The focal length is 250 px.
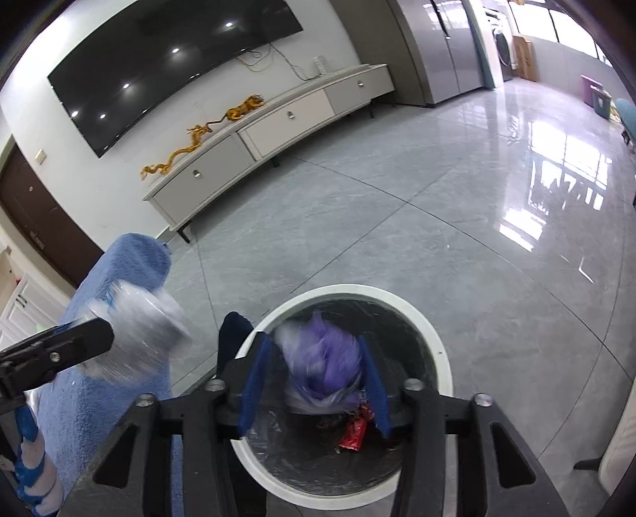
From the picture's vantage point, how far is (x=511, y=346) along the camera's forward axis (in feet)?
1.32

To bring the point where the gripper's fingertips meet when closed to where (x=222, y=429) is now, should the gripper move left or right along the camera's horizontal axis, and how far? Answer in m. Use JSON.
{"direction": "left", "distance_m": 0.030}

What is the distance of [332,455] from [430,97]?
1.91 m

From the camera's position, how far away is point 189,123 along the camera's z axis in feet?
3.83

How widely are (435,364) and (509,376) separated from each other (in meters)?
0.38

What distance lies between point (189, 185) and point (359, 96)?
1236 mm

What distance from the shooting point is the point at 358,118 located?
4.959 ft

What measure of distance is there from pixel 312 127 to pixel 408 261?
114.7 centimetres

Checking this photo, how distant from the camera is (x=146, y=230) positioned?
1.41 m

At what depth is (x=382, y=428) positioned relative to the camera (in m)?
0.07

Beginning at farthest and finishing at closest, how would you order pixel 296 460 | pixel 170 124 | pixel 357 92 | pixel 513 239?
1. pixel 357 92
2. pixel 170 124
3. pixel 513 239
4. pixel 296 460

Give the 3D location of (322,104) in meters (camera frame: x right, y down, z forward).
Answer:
(0.049, -1.079, 1.253)

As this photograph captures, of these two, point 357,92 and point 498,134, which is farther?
point 357,92

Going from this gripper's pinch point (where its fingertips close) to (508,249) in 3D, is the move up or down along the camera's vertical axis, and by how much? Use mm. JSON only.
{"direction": "up", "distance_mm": 114}

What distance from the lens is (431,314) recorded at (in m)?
0.55

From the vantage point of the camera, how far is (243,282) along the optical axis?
0.90m

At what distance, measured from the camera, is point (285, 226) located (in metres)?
1.01

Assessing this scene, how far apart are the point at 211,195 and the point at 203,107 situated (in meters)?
0.61

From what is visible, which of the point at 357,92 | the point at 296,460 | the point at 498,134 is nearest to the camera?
the point at 296,460

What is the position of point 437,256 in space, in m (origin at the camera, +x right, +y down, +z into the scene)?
(0.349, -0.057, 0.631)

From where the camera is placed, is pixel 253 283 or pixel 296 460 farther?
pixel 253 283

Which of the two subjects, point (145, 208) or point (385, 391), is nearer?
point (385, 391)

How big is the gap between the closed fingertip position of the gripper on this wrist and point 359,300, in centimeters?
15.8

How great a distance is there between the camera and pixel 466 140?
906 mm

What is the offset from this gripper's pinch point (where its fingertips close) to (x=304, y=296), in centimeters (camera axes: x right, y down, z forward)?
(-1.3, -1.2, 17.3)

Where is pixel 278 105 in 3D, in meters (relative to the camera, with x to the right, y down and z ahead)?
(-0.208, -0.991, 1.151)

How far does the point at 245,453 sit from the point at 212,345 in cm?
63.1
